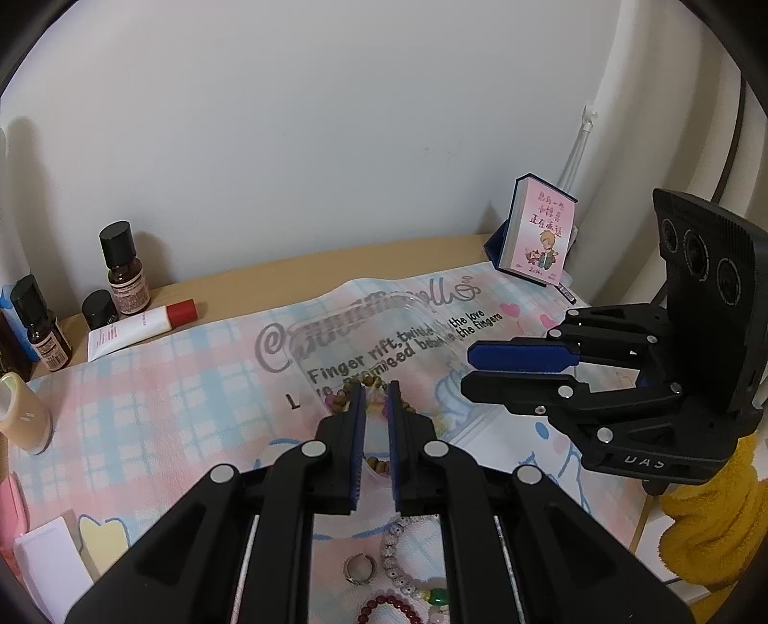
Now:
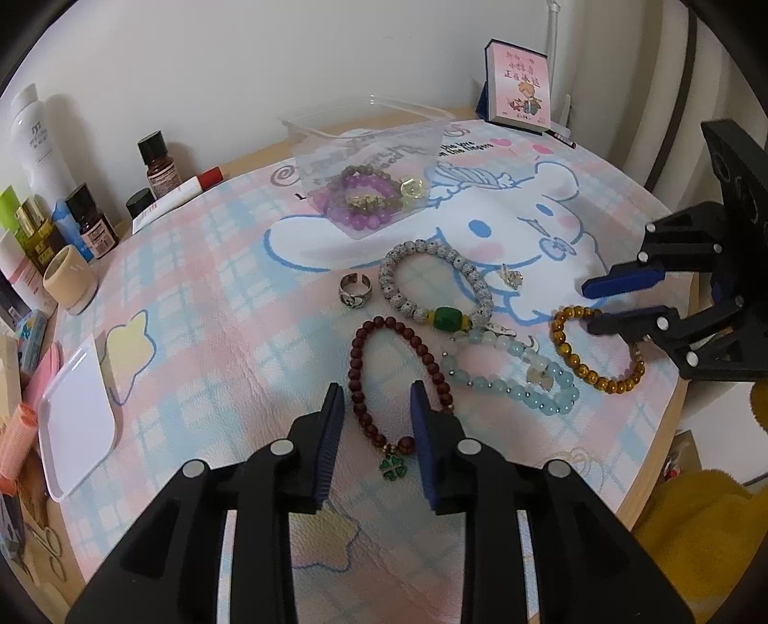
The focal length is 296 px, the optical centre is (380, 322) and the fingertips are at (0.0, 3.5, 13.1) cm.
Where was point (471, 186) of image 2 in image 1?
[481, 415]
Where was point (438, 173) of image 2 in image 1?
[450, 390]
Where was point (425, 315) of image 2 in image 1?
[422, 596]
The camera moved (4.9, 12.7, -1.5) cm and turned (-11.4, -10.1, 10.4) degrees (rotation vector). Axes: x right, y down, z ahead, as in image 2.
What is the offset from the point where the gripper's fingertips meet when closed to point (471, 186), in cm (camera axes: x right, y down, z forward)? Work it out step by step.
Match in image 1: (481, 415)
Lens distortion: too large to triangulate
Depth by eye ≈ 22.3 cm
Right of the camera ≈ 7.7 cm
Down from the camera ≈ -11.5 cm
Offset = (right, down, depth) − fingertips = (7.7, -11.5, 22.3) − (0.0, 3.5, 13.1) = (7.7, -15.0, 9.2) cm
Between the fingers? no
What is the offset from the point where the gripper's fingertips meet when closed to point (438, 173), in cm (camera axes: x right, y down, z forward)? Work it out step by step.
Match in image 1: (450, 390)
Lens distortion: too large to triangulate
Depth by eye ≈ 23.2 cm
Right of the camera ≈ 5.2 cm
Down from the camera ≈ -13.1 cm
Offset = (right, down, depth) − fingertips = (5.2, -13.1, 23.2) − (0.0, 3.5, 13.1) = (5.2, -16.6, 10.1) cm
Between the fingers? no
